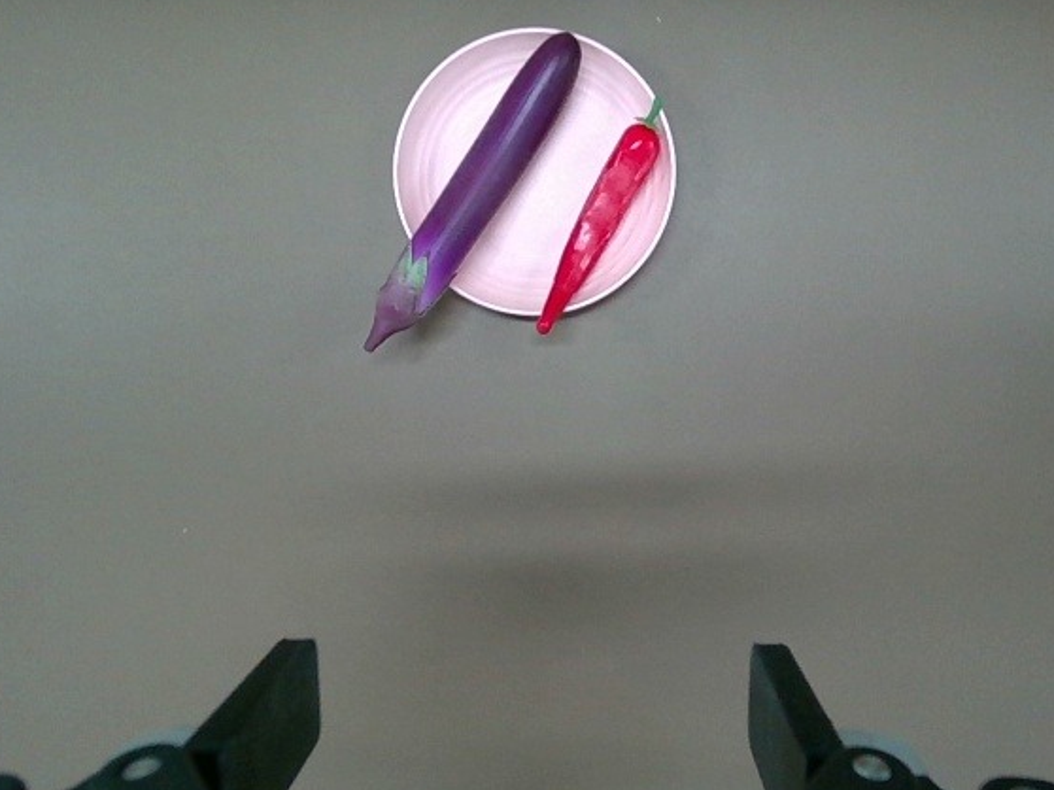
[INFO] distance the pink plate located at [509, 269] to the red chili pepper located at [635, 155] (centimetres): 12.1
[INFO] the purple eggplant located at [516, 127] width estimate (centimetres): 3.5
[INFO] the red chili pepper located at [635, 155] depth value (centimetres): 50.2
[INFO] the pink plate located at [509, 269] camera distance (centimetres): 53.7
[INFO] the purple eggplant located at [516, 127] depth (centimetres): 48.8
[INFO] the purple eggplant located at [516, 127] tip-to-tip length (centimetres): 24.8
